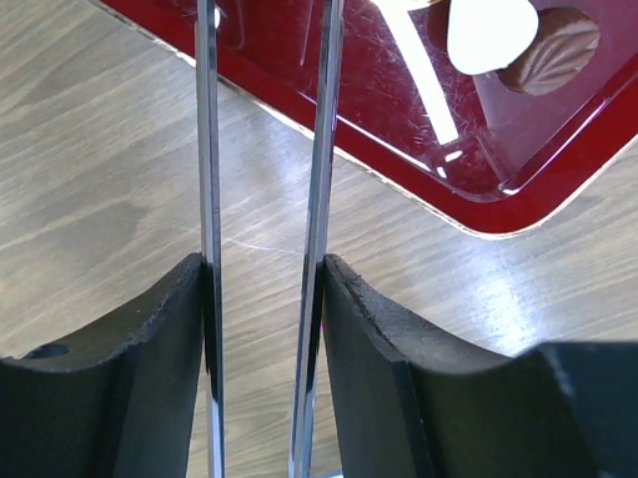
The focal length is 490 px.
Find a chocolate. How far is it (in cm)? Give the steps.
Position in the image: (563, 46)
Edges: (533, 41), (578, 72)
Apparent size = √((578 − 533)² + (72 − 41)²) = 55 px
True size ≈ 2.3 cm
Distance from the camera = focal length × true size / apparent size = 490 × 2.3 / 55 = 20.5 cm
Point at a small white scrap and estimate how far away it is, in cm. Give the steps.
Position in the image: (495, 23)
Edges: (448, 24), (538, 24)
Apparent size = 538 − 448 = 90 px
True size ≈ 3.4 cm
Distance from the camera = focal length × true size / apparent size = 490 × 3.4 / 90 = 18.5 cm
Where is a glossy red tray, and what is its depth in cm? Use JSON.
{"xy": [491, 159], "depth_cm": 22.8}
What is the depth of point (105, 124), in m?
0.23
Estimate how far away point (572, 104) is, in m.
0.21
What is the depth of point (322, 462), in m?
0.37
